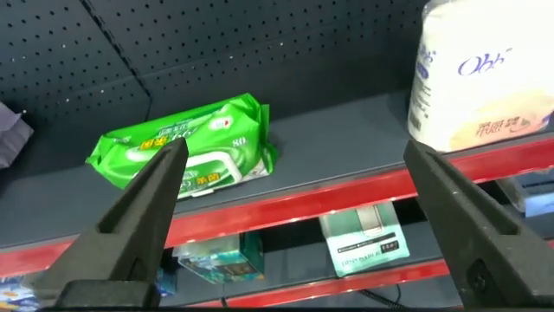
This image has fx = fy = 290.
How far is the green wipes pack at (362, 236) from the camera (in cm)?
66.2
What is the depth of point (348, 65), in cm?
49.3
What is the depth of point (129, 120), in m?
0.527
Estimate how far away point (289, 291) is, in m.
0.660
